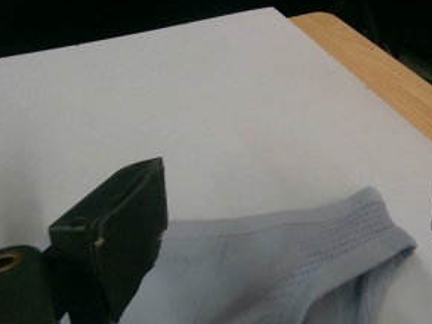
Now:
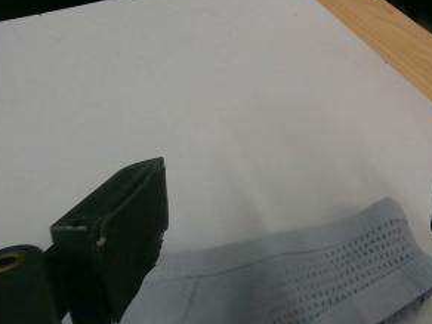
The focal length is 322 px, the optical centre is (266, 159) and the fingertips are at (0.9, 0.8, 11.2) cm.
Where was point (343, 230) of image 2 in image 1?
[336, 210]
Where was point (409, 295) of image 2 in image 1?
[386, 253]
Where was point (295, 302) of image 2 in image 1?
[299, 258]
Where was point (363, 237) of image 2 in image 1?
[351, 214]
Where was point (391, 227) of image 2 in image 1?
[372, 206]
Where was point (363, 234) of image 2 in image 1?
[351, 212]
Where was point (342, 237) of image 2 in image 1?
[335, 214]
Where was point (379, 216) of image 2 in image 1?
[363, 199]
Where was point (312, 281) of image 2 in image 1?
[313, 244]
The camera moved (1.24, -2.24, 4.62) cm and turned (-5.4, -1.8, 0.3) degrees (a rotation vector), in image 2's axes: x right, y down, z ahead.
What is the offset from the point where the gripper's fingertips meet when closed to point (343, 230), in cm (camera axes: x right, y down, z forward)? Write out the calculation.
Match in image 1: (336, 210)
Lens distortion: small
With the camera's turn undone = (336, 210) rotated by (5.4, 1.8, -0.3) degrees = (346, 179)
Parallax in y = 179 - 230 = -51 px
Pixels from centre = 179 - 159 = 20 px
Depth = (focal length × move down - pixels from centre × move ahead) / parallax = (322 × (-2.24) - 20 × 4.62) / (-51) = (-721.28 - 92.4) / (-51) = -813.68 / (-51) = 16.0 cm
Right of the camera = (x - centre x) × depth / focal length = (343 - 266) × 16.0 / 322 = 3.8 cm
Down from the camera = (y - centre y) × depth / focal length = (230 - 159) × 16.0 / 322 = 3.5 cm
From the fingertips = (right, down, depth) - fingertips = (3.8, 3.5, 16.0) - (0.9, 0.8, 11.2) = (2.9, 2.7, 4.8) cm
Would closing now pinch that exact spot? no
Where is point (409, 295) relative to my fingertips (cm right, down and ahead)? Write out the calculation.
Match in image 1: (386, 253)
Lens distortion: small
With the camera's turn undone = (386, 253) rotated by (5.4, 1.8, -0.3) degrees = (395, 221)
Parallax in y = 221 - 295 = -74 px
Pixels from centre = 221 - 159 = 62 px
Depth = (focal length × move down - pixels from centre × move ahead) / parallax = (322 × (-2.24) - 62 × 4.62) / (-74) = (-721.28 - 286.44) / (-74) = -1007.72 / (-74) = 13.6 cm
Right of the camera = (x - centre x) × depth / focal length = (409 - 266) × 13.6 / 322 = 6.0 cm
Down from the camera = (y - centre y) × depth / focal length = (295 - 159) × 13.6 / 322 = 5.7 cm
From the fingertips = (right, down, depth) - fingertips = (6.0, 5.7, 13.6) - (0.9, 0.8, 11.2) = (5.1, 4.9, 2.4) cm
Would closing now pinch that exact spot? no
